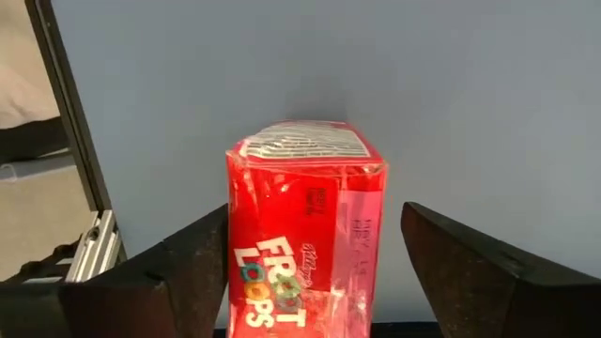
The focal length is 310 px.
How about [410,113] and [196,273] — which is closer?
[196,273]

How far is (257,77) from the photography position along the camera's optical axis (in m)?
0.197

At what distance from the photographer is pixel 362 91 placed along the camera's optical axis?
0.622ft

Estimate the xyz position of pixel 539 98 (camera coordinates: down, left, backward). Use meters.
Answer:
(-0.040, -0.142, -0.176)

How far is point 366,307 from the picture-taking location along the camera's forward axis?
8.7 cm

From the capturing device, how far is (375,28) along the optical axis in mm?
180

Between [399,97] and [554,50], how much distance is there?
0.285 ft

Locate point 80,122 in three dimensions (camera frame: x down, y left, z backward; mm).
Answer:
(-32, 160, -223)

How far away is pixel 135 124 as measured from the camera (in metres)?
0.217

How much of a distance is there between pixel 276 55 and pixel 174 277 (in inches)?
6.31

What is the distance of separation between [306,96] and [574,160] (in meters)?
0.167

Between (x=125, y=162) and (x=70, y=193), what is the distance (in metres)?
0.067

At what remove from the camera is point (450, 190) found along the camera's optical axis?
0.645 feet

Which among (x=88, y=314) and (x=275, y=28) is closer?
(x=88, y=314)

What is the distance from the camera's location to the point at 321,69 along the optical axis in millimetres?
190

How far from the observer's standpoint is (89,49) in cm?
20.9

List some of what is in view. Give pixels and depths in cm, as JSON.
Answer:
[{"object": "red box", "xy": [302, 234], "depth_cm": 8.0}]

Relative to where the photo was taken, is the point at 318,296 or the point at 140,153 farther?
the point at 140,153
